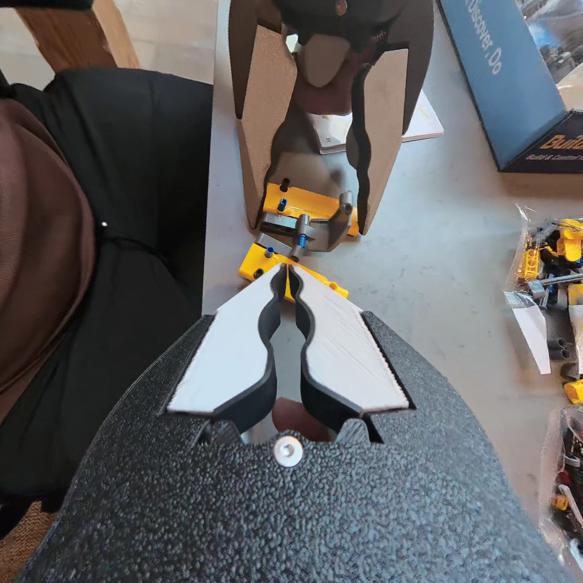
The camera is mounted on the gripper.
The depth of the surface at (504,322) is 7.5 inches.
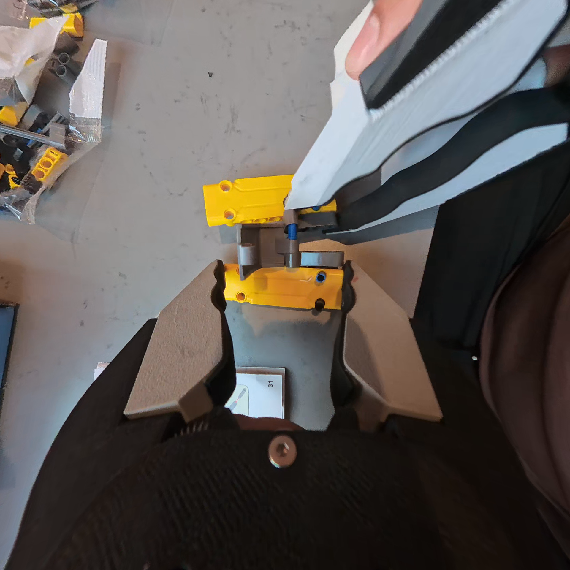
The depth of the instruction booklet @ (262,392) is 6.0 inches.
